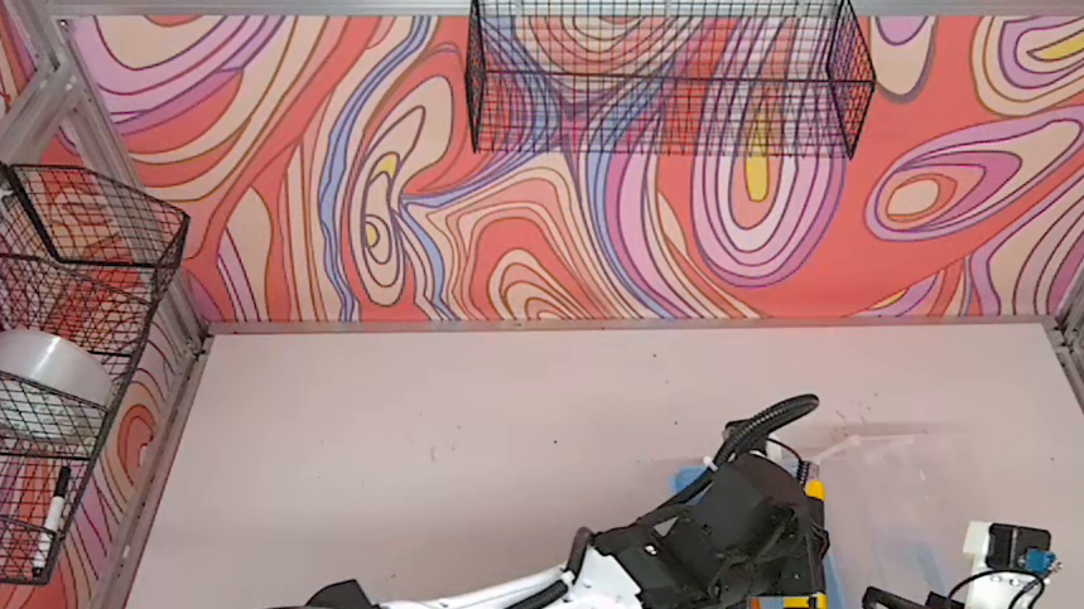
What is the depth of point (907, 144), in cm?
108.1
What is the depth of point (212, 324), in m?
1.270
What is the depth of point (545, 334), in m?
1.274
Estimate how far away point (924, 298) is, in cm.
126.5
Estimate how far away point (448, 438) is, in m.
1.120
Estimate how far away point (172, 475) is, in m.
1.088
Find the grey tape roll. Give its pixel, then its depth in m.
(46, 391), 0.712 m
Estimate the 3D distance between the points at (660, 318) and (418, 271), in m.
0.333
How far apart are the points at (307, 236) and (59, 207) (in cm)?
28.0
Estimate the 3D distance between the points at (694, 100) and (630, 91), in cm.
7.3
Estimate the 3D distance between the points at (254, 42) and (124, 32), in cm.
12.9
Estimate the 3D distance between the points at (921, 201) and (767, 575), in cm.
63.7
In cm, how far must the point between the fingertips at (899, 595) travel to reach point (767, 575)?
10.2
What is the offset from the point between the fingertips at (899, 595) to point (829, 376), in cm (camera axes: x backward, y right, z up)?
-45.3, 6.0, 19.1
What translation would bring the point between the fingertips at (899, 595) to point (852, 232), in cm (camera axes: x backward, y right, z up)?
-45.2, 8.9, 37.3
